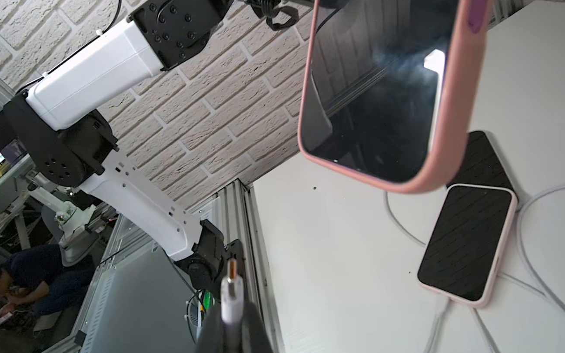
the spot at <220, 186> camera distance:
33.3in
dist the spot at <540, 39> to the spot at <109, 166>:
30.4in
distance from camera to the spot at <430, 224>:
19.0in
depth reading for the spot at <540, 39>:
23.7in
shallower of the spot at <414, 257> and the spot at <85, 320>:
the spot at <414, 257>
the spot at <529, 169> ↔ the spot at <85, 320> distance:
41.2in
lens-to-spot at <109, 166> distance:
14.9in
